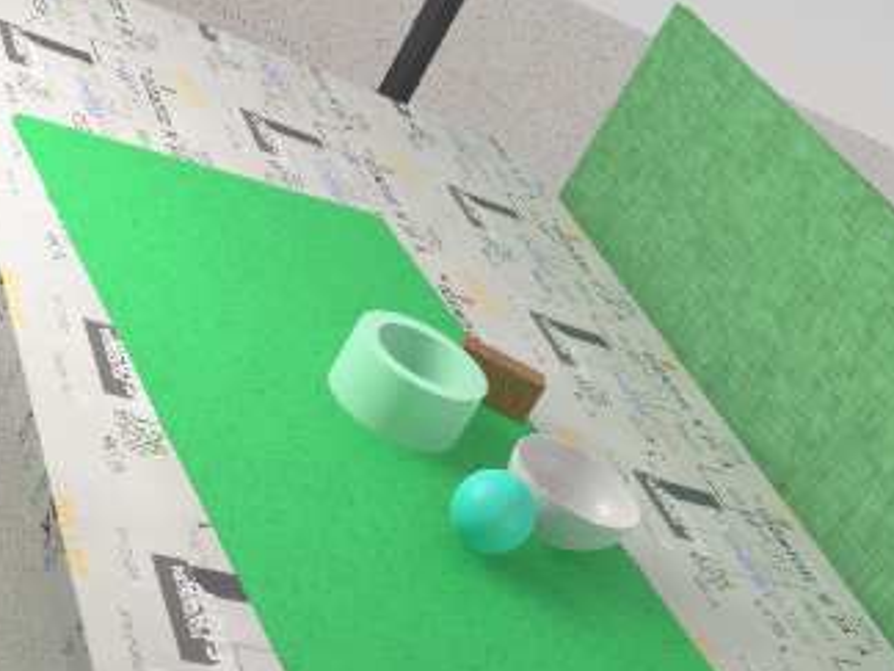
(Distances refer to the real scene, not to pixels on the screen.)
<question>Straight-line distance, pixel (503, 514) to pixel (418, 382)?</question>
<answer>About 13 centimetres</answer>
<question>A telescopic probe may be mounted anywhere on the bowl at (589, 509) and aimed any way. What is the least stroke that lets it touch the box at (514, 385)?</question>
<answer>About 10 centimetres</answer>
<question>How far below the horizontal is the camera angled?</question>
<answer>About 22 degrees</answer>
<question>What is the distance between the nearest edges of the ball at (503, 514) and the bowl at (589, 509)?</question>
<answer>About 1 centimetre</answer>
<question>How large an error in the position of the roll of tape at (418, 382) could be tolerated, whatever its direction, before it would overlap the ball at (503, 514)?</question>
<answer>About 7 centimetres</answer>
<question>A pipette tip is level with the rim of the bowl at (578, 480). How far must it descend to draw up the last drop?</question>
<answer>About 4 centimetres</answer>
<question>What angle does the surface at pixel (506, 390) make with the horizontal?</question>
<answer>About 90 degrees</answer>
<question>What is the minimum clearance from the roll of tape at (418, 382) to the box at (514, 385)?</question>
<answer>About 3 centimetres</answer>
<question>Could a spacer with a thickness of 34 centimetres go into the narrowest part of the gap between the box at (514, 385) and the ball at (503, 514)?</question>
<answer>No</answer>
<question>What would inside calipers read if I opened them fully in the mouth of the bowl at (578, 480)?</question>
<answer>About 10 centimetres</answer>
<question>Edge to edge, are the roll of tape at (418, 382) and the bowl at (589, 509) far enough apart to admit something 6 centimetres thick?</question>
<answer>No</answer>
